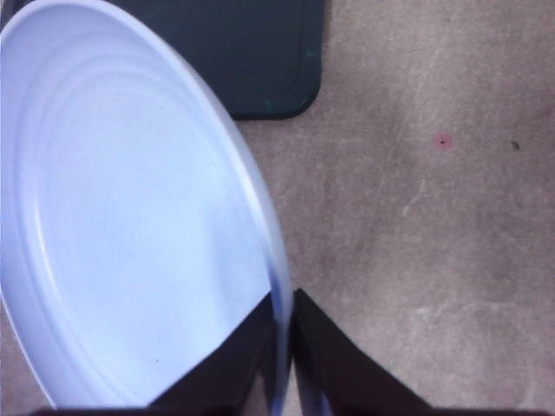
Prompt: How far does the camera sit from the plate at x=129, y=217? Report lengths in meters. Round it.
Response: Roughly 0.17 m

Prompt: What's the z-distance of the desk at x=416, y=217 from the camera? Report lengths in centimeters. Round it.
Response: Roughly 22 cm

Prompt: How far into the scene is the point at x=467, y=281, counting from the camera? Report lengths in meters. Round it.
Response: Roughly 0.21 m

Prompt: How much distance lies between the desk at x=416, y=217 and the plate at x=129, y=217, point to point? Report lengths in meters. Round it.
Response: Roughly 0.15 m

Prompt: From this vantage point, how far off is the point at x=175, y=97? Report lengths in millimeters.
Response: Roughly 134 mm

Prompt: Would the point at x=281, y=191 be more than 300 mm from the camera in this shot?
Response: No

